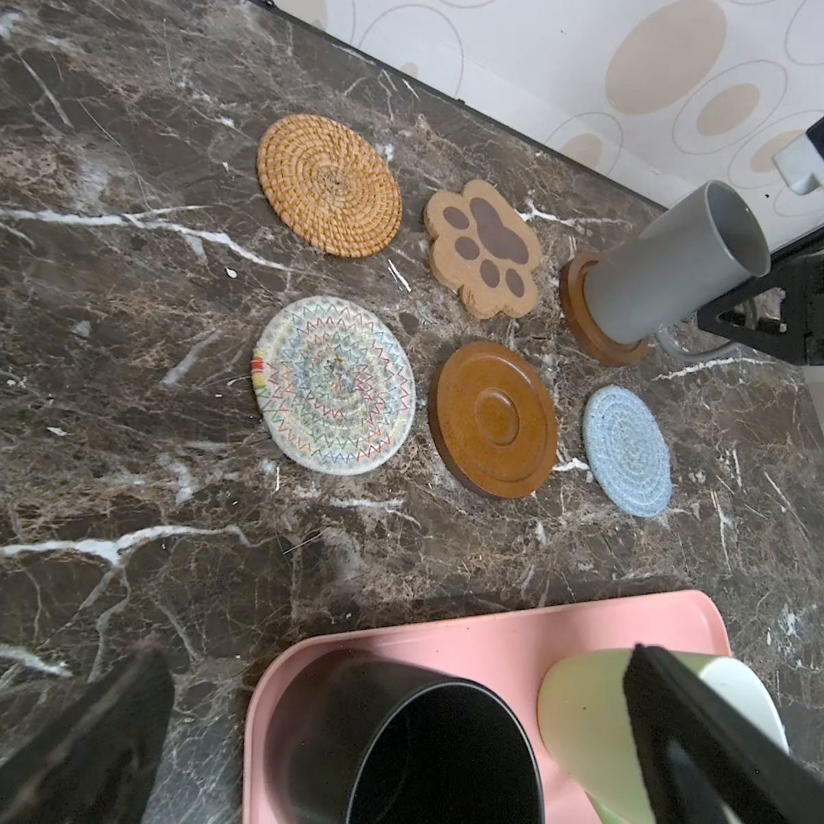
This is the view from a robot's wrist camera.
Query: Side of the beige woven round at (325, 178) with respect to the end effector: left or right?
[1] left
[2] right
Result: 1
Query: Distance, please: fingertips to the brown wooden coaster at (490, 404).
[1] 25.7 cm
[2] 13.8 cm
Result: 1
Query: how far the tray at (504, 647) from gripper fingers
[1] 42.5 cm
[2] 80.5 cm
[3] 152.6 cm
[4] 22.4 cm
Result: 4
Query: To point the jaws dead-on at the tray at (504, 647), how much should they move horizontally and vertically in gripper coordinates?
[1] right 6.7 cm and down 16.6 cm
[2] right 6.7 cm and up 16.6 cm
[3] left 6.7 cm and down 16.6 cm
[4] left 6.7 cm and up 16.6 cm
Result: 1
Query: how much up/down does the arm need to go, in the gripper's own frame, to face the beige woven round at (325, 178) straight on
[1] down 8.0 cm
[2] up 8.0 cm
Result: 2
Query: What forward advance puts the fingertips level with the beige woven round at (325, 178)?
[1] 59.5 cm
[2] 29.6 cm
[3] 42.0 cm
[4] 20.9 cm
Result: 2
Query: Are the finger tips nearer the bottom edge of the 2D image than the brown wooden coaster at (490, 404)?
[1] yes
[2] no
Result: 1
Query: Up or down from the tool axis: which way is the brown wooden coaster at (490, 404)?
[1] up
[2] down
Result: 2
